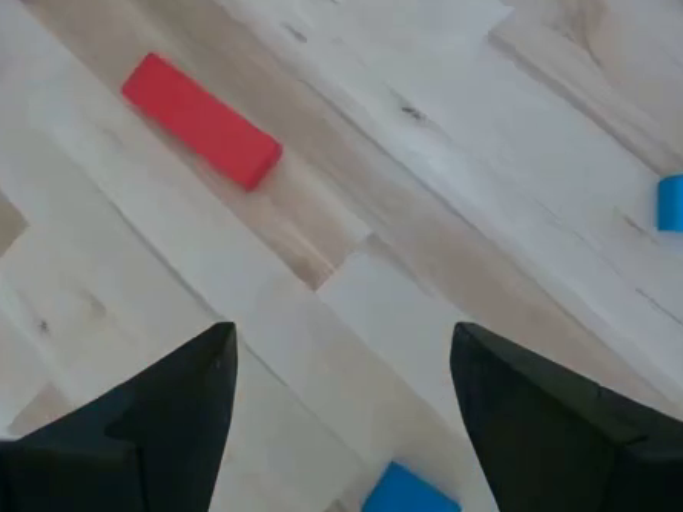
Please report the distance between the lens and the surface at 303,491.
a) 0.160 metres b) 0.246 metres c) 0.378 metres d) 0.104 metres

b

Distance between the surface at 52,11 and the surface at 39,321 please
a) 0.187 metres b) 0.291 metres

a

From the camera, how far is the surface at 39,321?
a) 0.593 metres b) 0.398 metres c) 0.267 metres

c

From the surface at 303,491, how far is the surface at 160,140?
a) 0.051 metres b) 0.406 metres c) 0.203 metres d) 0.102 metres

c

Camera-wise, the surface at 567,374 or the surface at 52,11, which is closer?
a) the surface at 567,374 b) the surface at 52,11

a

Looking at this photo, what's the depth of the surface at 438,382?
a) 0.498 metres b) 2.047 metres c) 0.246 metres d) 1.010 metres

c

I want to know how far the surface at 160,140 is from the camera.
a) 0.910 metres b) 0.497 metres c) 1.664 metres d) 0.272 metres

d

